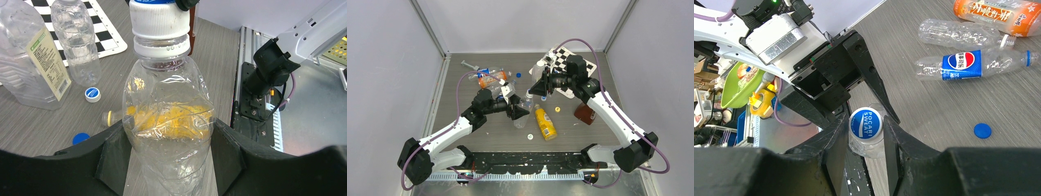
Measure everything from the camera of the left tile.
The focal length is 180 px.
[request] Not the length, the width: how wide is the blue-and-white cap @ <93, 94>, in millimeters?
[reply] Close to 32 millimeters.
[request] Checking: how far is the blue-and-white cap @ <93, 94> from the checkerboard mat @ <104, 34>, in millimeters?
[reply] About 208 millimeters, straight-line.
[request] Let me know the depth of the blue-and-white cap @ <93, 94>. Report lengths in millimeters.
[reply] Close to 373 millimeters.
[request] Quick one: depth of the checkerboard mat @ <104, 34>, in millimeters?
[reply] I'd estimate 492 millimeters.
